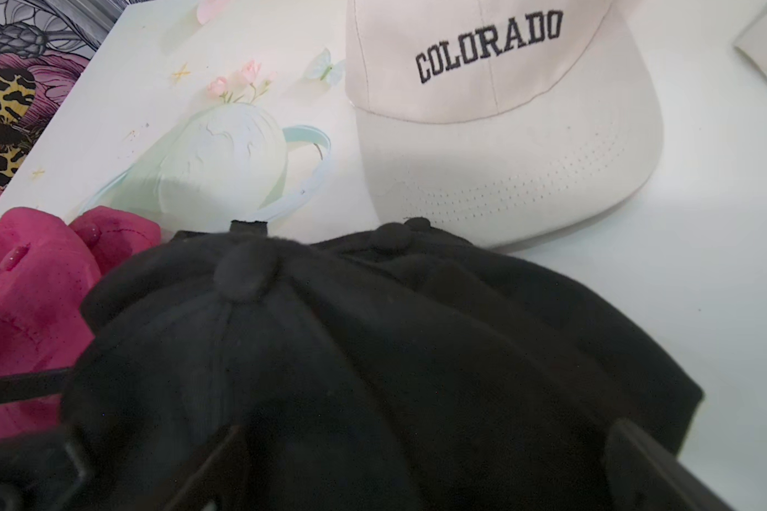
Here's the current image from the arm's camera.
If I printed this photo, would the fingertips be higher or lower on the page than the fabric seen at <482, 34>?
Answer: lower
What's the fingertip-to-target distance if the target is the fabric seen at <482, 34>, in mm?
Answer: 175 mm
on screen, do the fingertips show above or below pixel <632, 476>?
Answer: above
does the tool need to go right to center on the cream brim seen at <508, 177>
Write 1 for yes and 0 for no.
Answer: 1
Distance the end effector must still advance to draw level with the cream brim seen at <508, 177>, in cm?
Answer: 13.8 cm
